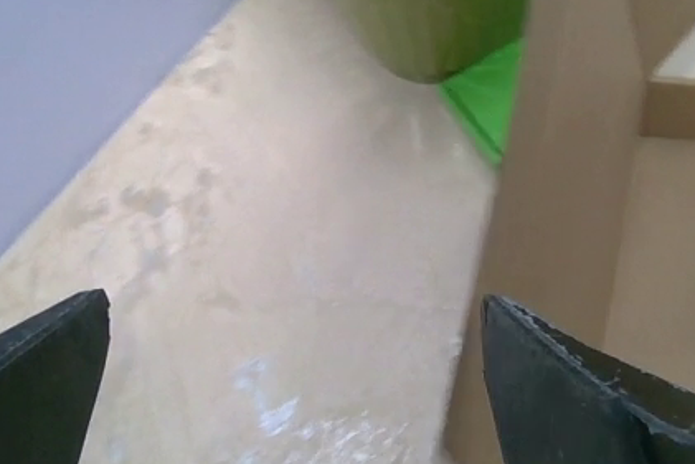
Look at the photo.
**Question:** The cardboard at 667,222, relative to the gripper: left side or right side?
**Answer:** Looks like right.

**Question:** How far are you from the small green box at 436,10? Measure from the fingertips.
**Answer:** 310 mm.

**Question:** In the direction the gripper is pointing, how far off is the cardboard at 667,222?
**Answer:** About 199 mm.

